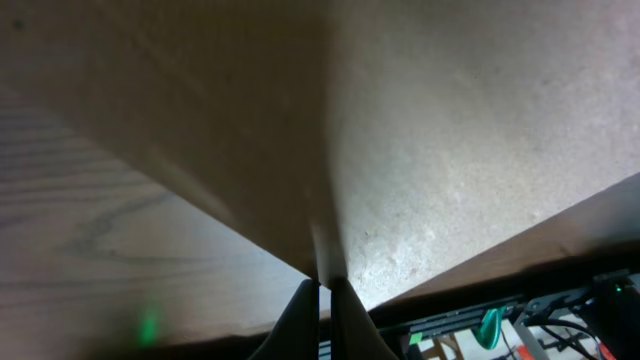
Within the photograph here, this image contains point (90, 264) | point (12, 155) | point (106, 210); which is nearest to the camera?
point (12, 155)

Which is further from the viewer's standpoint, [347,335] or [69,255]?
[69,255]

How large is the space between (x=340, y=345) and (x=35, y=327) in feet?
0.945

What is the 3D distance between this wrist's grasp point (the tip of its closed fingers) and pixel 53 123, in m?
0.147

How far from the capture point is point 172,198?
19.1 centimetres

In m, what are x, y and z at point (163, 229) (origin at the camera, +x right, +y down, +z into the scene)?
(-0.100, 0.031, 0.204)

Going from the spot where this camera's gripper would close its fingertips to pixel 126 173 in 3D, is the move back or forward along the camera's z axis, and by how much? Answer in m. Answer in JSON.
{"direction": "forward", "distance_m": 0.079}

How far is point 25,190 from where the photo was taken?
16.7 cm

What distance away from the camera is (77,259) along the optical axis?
204mm

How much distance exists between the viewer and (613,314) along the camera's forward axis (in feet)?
1.129

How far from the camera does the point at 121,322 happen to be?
0.257 m

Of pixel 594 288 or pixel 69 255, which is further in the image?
pixel 594 288

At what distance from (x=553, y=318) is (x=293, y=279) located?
330mm

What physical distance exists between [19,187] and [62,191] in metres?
0.018

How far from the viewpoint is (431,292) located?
0.338m

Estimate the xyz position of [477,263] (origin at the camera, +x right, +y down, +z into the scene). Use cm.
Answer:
(15.6, 8.3, 32.3)

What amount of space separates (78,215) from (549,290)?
428 millimetres

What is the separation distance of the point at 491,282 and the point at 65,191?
38.7 centimetres

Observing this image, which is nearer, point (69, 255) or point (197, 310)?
point (69, 255)

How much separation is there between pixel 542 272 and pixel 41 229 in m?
0.456

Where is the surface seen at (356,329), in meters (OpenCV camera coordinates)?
(0.007, 0.029, 0.063)

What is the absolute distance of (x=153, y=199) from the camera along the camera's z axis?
18.8 cm

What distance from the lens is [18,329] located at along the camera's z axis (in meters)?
0.234

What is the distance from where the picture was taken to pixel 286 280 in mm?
270

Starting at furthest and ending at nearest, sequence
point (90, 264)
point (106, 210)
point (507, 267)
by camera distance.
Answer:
point (507, 267)
point (90, 264)
point (106, 210)

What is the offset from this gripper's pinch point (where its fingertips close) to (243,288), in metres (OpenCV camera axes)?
(-0.063, 0.054, 0.169)

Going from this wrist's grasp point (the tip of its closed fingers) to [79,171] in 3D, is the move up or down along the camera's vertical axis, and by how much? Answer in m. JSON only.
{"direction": "up", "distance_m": 0.038}
